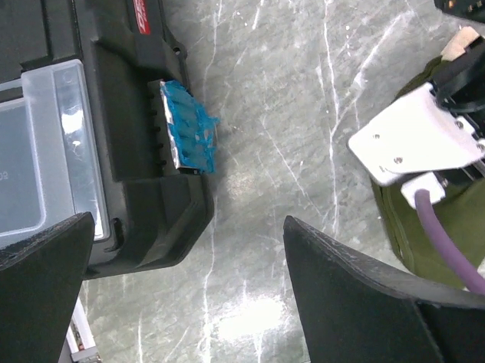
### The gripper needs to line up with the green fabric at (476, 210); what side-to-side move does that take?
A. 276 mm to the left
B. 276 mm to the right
B. 276 mm to the right

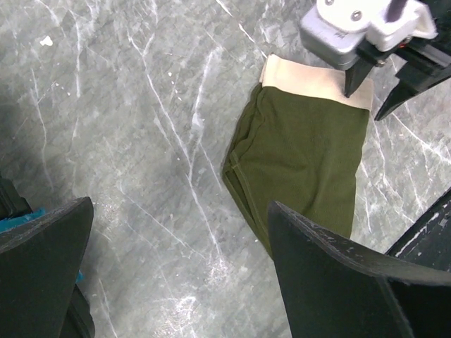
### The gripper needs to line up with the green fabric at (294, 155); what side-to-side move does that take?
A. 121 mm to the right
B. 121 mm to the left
A. 121 mm to the right

